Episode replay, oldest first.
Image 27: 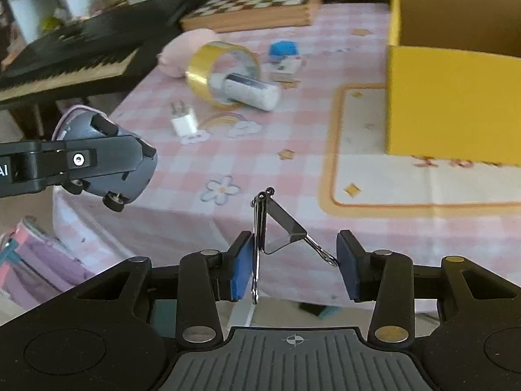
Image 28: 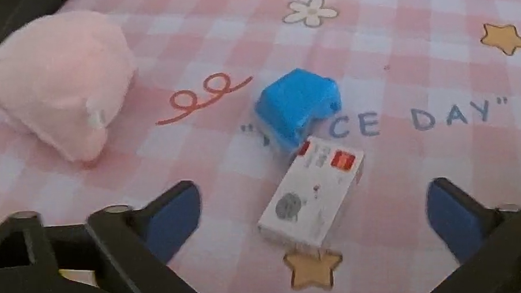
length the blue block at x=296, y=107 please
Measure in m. 0.045m
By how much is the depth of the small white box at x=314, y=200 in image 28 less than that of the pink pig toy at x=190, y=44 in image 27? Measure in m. 0.278m
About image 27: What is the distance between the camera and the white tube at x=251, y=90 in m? 0.394m
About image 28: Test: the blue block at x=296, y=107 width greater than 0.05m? no
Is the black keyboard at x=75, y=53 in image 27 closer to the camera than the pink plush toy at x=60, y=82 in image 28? no
